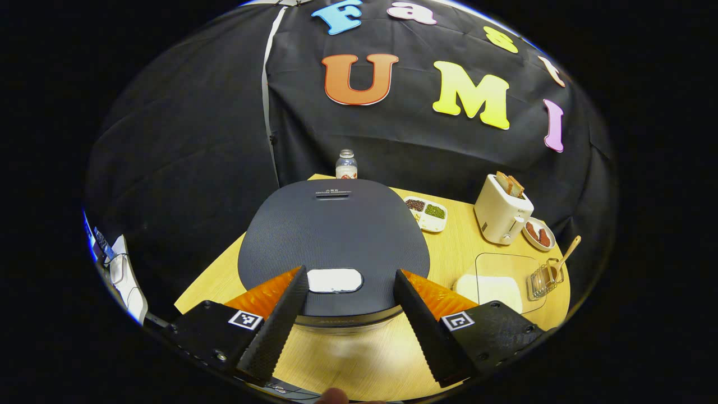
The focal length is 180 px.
Query: Quick one: pixel (264, 189) nearer the lens than pixel (488, 249)?
Result: No
Query: Is a white divided dish in the frame?
Result: Yes
Query: how far is it the white toaster at (500, 210) to pixel (351, 287)
Result: 17.3 inches
Query: How far does pixel (208, 246) lie from the point of view of this shot?
Result: 22.7 inches
Query: What is the depth value of the small bottle?
Result: 18.3 inches
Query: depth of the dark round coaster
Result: Not in the image
